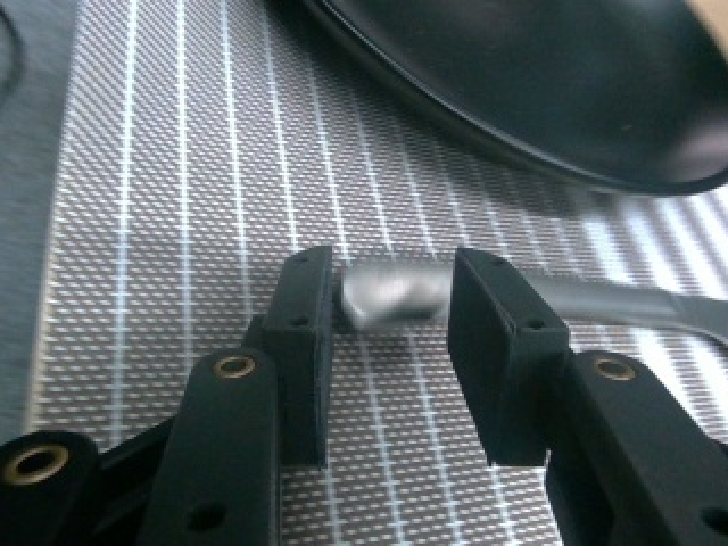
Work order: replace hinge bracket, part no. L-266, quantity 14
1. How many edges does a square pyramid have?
Eight edges.
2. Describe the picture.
A dark robot gripper is over a shiny metal utensil on a woven, striped mat, with a black dish behind it.
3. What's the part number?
The part number is L-266.
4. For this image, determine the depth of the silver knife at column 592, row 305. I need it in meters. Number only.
0.138
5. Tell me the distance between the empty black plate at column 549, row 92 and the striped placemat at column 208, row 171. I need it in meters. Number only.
0.137
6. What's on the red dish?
The dish is black, not red.
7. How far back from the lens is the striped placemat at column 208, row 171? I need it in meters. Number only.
0.121
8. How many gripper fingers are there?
Two fingers.
